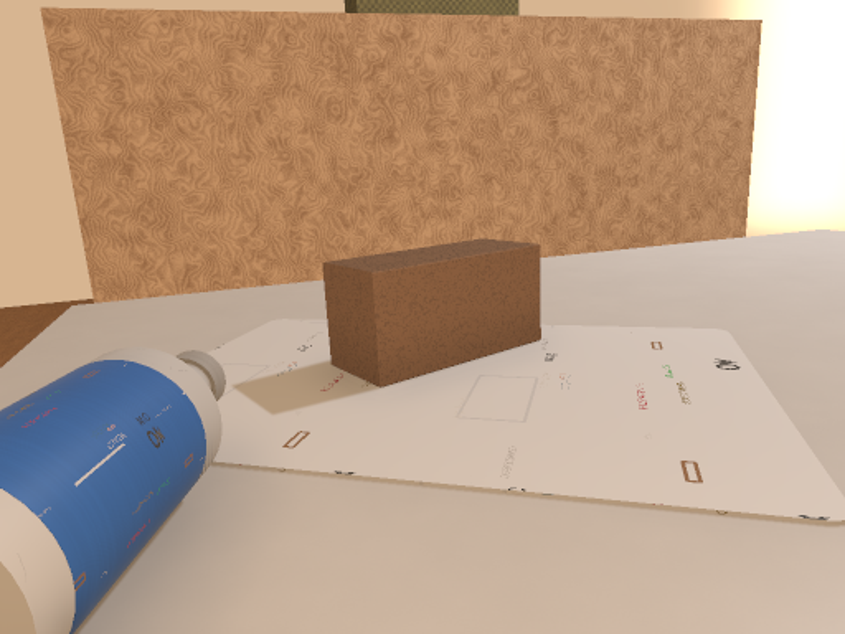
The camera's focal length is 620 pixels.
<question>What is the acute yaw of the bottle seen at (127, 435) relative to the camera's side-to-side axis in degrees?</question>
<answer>about 87°</answer>
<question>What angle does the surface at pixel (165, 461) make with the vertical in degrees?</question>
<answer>about 9°</answer>
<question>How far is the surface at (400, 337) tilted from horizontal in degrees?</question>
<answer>about 90°</answer>
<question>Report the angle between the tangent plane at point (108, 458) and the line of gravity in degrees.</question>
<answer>about 34°</answer>
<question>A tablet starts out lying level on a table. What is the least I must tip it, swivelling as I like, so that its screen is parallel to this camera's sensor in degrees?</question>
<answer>about 76°</answer>
